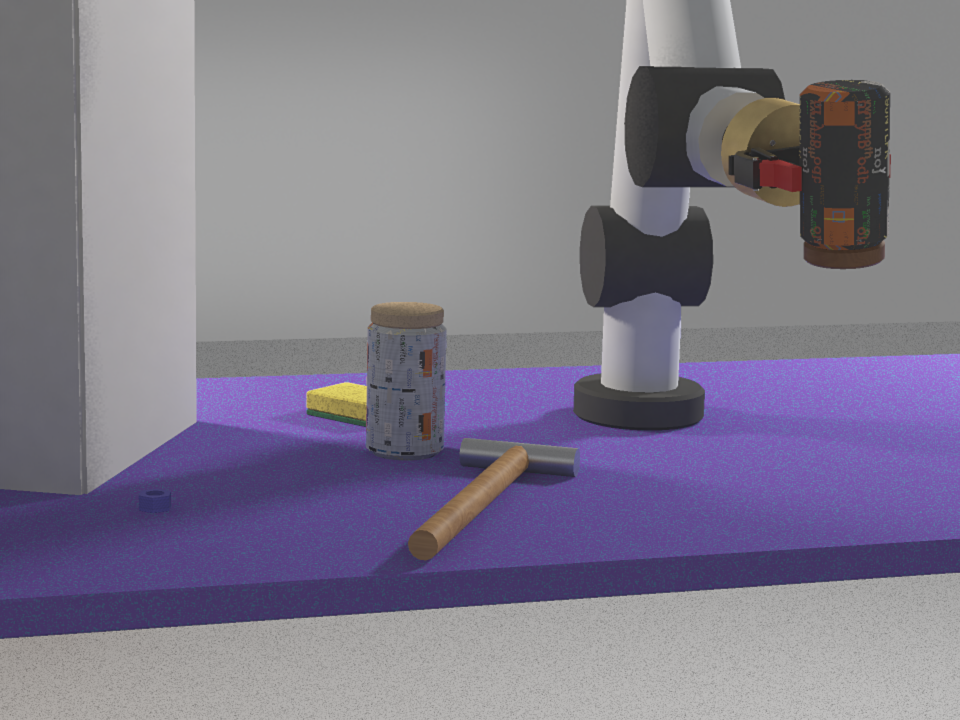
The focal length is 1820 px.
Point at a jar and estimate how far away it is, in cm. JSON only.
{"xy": [844, 173], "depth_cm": 136.3}
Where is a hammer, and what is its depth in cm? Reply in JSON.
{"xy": [488, 485], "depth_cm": 157.5}
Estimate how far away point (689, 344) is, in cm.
662.4
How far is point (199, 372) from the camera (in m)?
5.92
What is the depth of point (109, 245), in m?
1.61
